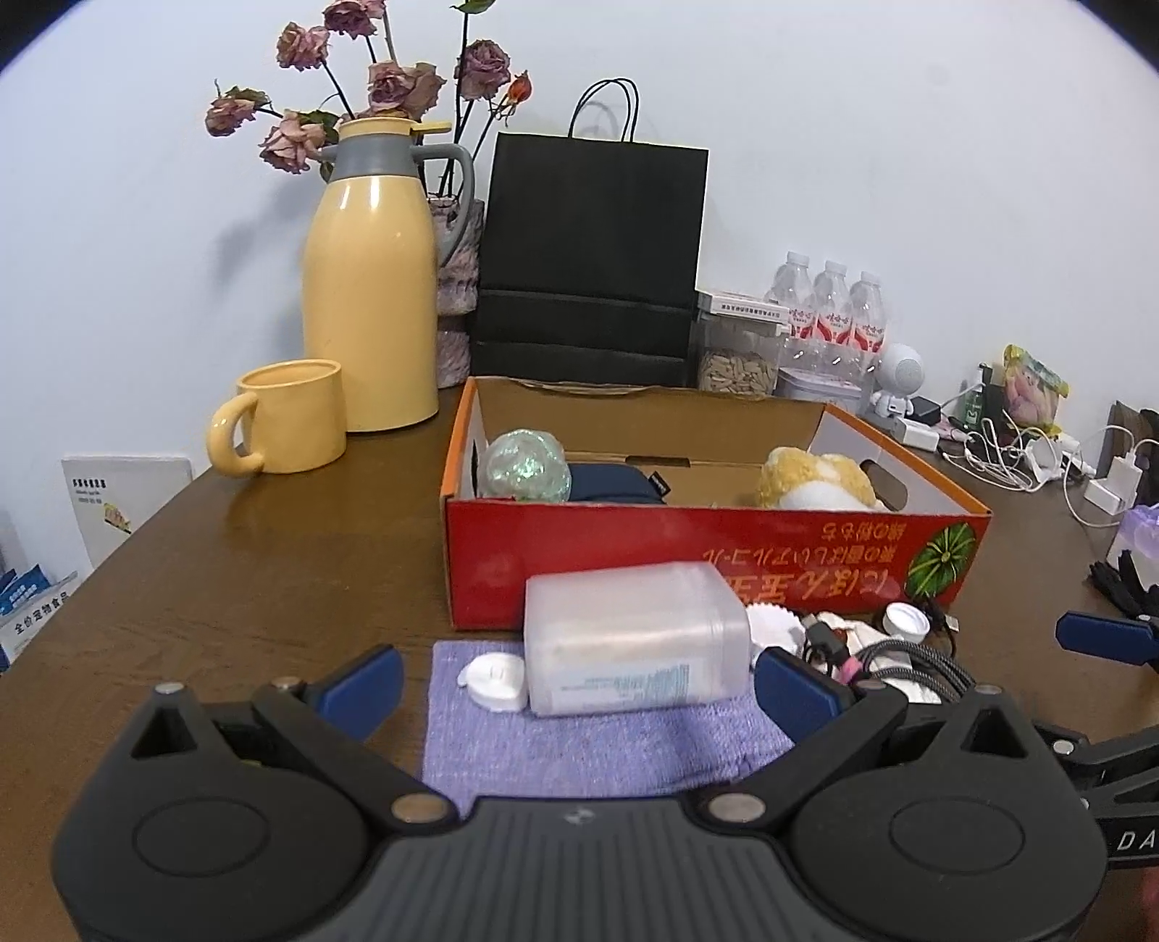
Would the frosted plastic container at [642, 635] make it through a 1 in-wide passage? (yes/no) No
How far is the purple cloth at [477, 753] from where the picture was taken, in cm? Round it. Looks like 19 cm.
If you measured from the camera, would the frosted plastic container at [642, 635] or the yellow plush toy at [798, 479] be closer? It looks like the frosted plastic container is nearer.
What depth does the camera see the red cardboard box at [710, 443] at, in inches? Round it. I'd say 18 in.
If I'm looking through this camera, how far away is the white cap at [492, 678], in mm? 215 mm, roughly.
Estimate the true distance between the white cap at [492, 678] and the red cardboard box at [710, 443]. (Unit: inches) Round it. Close to 13 in.
